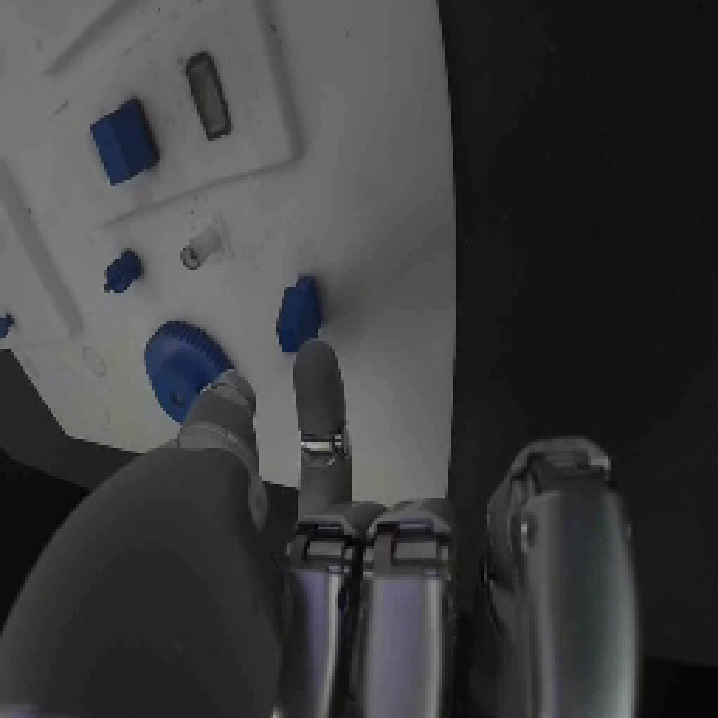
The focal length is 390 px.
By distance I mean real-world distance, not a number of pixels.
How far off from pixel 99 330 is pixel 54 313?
0.108ft

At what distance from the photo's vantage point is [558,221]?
0.415ft

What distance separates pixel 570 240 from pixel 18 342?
36.1 cm

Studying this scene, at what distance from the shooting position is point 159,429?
264 mm

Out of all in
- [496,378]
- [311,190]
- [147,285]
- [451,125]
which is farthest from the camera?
[147,285]

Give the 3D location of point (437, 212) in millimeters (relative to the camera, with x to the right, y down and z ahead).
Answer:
(28, -41, 134)

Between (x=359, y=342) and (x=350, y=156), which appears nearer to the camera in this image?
(x=350, y=156)

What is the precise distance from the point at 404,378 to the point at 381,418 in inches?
1.01

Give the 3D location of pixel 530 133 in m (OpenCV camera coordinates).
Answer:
(0.057, -0.059, 0.116)

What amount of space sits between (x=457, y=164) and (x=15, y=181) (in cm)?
23.5

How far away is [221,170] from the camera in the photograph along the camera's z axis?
135 mm

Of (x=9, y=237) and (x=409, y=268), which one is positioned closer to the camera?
(x=409, y=268)

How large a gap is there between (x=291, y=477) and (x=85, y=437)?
0.801ft

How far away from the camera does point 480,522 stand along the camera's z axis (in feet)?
0.704

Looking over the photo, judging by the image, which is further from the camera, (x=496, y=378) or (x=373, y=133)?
(x=496, y=378)

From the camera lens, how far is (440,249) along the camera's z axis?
141 millimetres

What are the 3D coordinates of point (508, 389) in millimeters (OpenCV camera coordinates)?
(66, 9, 167)

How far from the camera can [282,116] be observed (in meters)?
0.121

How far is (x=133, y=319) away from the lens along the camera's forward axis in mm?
206

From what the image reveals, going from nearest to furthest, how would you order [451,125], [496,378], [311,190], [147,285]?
[451,125] < [311,190] < [496,378] < [147,285]

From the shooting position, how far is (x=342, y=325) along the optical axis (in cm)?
17.1

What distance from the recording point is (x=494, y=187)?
0.421ft

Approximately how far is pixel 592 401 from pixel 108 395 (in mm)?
318
